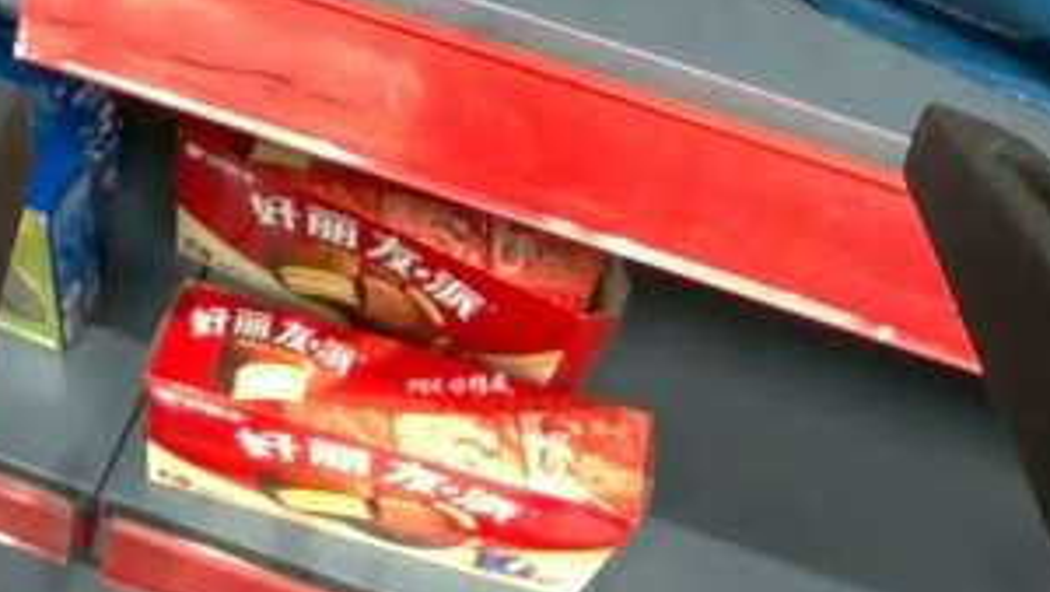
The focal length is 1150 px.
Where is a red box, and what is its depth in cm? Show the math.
Position in the image: (397, 260)
Endpoints: (178, 185), (612, 335)
Size in the image = sqrt((612 - 178)^2 + (335 - 185)^2) = 459 px
Real size ≈ 24.8 cm
Distance = focal length * real size / size in the image = 1150 * 24.8 / 459 = 62.1 cm
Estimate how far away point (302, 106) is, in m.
0.281
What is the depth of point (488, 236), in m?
0.574
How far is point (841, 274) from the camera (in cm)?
27.4
